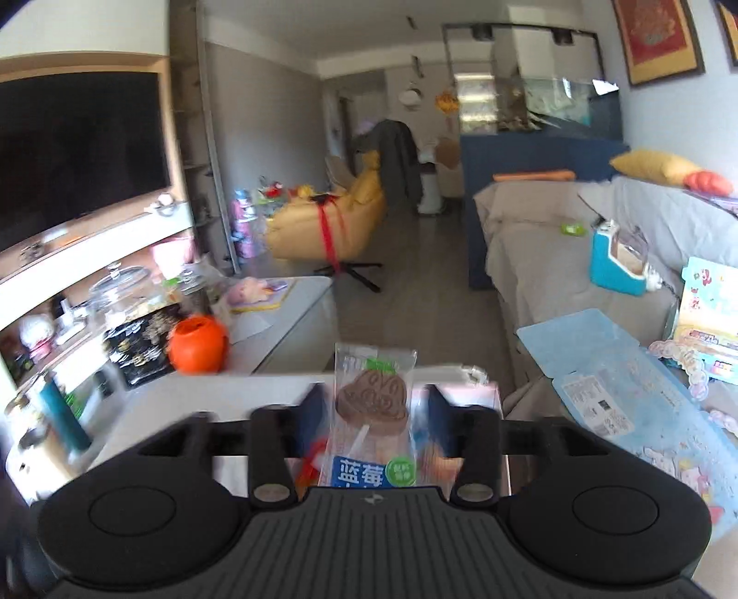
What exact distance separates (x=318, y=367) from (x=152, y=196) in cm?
186.5

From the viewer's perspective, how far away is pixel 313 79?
13.656 ft

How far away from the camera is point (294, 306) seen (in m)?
1.063

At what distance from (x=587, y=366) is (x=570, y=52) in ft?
7.496

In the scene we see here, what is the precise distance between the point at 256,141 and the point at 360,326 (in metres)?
2.630

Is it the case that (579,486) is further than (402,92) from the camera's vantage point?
No

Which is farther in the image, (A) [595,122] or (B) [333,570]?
(A) [595,122]

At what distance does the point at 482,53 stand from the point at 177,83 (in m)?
3.793

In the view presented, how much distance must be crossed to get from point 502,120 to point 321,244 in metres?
1.265

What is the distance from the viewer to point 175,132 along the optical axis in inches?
78.66

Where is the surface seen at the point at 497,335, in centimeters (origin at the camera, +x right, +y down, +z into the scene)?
(57.6, 11.0, 153.3)

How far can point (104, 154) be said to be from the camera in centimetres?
149.5

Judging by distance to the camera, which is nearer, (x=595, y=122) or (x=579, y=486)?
(x=579, y=486)

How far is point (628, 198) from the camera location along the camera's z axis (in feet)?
3.719

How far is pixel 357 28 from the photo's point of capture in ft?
10.906

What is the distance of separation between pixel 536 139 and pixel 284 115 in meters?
3.256

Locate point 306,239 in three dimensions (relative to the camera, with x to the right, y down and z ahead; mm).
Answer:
(-366, -393, 1822)

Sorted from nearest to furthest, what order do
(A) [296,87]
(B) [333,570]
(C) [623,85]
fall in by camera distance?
1. (B) [333,570]
2. (C) [623,85]
3. (A) [296,87]

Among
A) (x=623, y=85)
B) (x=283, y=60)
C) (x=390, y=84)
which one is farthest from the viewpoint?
(x=390, y=84)

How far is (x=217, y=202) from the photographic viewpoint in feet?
8.564

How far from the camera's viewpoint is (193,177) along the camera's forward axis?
2.343 m

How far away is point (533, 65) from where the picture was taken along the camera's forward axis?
223.1 cm

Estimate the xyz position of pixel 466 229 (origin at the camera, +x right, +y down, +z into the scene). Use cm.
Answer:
(51.6, -45.6, 183.4)
